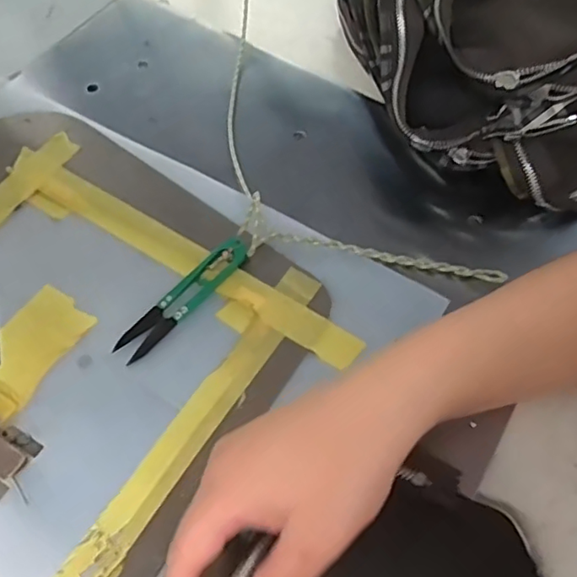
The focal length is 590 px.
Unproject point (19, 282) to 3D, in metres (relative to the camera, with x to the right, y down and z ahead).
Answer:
(-0.179, -0.004, 0.399)

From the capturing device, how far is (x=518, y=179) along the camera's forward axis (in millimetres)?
407

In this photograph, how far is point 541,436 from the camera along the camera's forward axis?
35.8 cm

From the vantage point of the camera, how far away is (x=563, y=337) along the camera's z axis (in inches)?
12.90

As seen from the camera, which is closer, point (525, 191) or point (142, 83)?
point (525, 191)

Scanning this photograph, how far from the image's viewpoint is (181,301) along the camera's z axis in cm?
38.0

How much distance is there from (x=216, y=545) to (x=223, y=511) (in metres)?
0.015

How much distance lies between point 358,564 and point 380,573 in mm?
12

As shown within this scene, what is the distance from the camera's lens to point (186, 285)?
38.8 centimetres

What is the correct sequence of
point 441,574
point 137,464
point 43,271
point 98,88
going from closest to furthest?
1. point 441,574
2. point 137,464
3. point 43,271
4. point 98,88

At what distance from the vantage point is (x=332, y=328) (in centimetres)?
37.4

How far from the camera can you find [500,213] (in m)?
0.448

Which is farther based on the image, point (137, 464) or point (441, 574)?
point (137, 464)

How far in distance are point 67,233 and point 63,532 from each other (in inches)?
7.74

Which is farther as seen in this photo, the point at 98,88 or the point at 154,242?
the point at 98,88

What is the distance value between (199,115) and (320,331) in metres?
0.210

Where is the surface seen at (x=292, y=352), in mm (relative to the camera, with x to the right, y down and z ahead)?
(3, 39, 369)

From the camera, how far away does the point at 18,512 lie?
0.319 metres

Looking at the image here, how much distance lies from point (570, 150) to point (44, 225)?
36.8 cm

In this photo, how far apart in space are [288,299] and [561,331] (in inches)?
6.40

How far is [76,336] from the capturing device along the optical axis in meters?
0.372

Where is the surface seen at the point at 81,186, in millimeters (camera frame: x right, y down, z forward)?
(-149, -73, 428)

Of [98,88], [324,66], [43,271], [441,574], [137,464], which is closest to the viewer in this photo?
[441,574]
